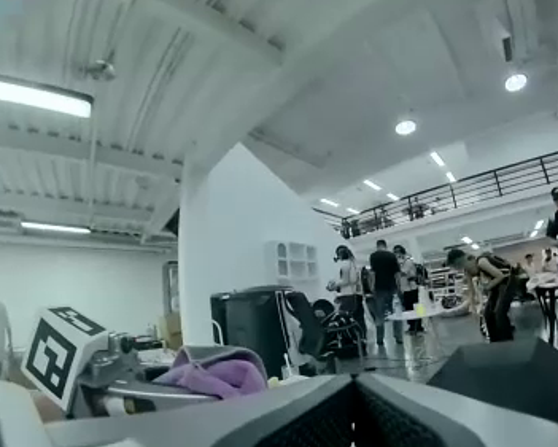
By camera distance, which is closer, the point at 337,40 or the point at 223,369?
the point at 223,369

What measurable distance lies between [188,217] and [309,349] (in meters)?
1.804

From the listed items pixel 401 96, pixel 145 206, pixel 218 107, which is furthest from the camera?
pixel 401 96

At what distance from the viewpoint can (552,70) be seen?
292.6 cm

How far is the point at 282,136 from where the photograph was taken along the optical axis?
7710 mm

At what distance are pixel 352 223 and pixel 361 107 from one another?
372.8cm

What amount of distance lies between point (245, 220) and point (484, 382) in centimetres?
361.8

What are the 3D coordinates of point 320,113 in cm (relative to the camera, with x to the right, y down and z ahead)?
(104.0, -313.5, 665.4)

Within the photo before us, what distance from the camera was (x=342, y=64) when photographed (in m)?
4.998

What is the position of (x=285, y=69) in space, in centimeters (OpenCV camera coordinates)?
(-0.7, -106.7, 159.7)

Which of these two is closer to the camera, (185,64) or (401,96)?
(185,64)

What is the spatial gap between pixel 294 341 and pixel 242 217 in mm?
2154

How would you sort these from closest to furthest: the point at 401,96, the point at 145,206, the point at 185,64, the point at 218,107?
the point at 185,64 < the point at 218,107 < the point at 145,206 < the point at 401,96

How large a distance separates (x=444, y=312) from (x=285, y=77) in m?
5.949

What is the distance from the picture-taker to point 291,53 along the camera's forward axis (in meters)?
1.548

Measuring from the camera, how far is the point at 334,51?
4.694 ft

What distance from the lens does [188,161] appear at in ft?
9.413

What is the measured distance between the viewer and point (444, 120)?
5.733 meters

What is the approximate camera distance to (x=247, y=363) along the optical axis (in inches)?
8.04

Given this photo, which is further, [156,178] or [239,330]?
[156,178]

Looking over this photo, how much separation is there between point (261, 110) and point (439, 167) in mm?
6944

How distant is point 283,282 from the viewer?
13.077 ft

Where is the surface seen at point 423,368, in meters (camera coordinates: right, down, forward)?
(1.475, 1.565, 1.971)
